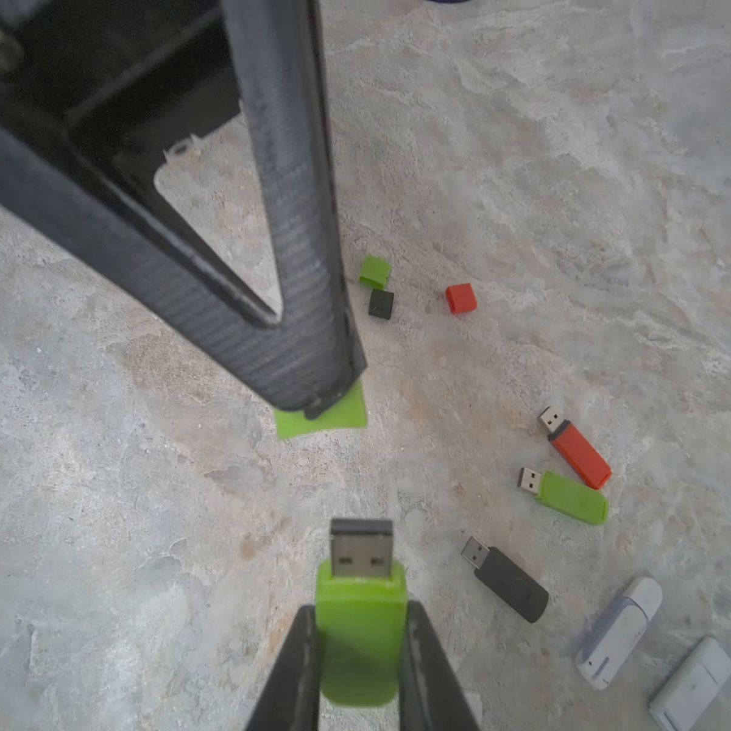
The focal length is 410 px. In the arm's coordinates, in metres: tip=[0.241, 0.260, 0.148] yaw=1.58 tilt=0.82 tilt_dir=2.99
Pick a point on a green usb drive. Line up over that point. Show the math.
Green usb drive: pixel (358, 633)
Spot straight below the gripper: (360, 622)
Gap right in the picture ≈ -0.003 m
Gap up in the picture ≈ 0.000 m
Picture right, in the arm's axes = (cos(yaw), sin(yaw)) = (cos(1.58), sin(1.58)) = (-0.009, 1.000)
Picture up, in the arm's axes = (-sin(yaw), cos(yaw)) = (-1.000, -0.009)
Move = gap right × picture right + gap up × picture up = -0.003 × (-0.009, 1.000) + 0.000 × (-1.000, -0.009) = (0.000, -0.003) m
Target = tip + move = (0.241, 0.260) + (0.000, -0.003) = (0.241, 0.257) m
Distance to move = √(0.000² + (-0.003)²) = 0.003 m
Lined up already (within 0.02 m)? 0.003 < 0.02, so yes
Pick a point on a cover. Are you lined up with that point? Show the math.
Cover: pixel (326, 419)
Spot straight below the gripper: (360, 622)
Gap right in the picture ≈ -0.012 m
Gap up in the picture ≈ 0.037 m
Picture right, in the arm's axes = (cos(yaw), sin(yaw)) = (cos(1.58), sin(1.58)) = (-0.009, 1.000)
Picture up, in the arm's axes = (-sin(yaw), cos(yaw)) = (-1.000, -0.009)
Move = gap right × picture right + gap up × picture up = -0.012 × (-0.009, 1.000) + 0.037 × (-1.000, -0.009) = (-0.037, -0.012) m
Target = tip + move = (0.241, 0.260) + (-0.037, -0.012) = (0.204, 0.248) m
Distance to move = √((-0.037)² + (-0.012)²) = 0.039 m
Lined up (within 0.02 m)? 0.039 ≥ 0.02, so no
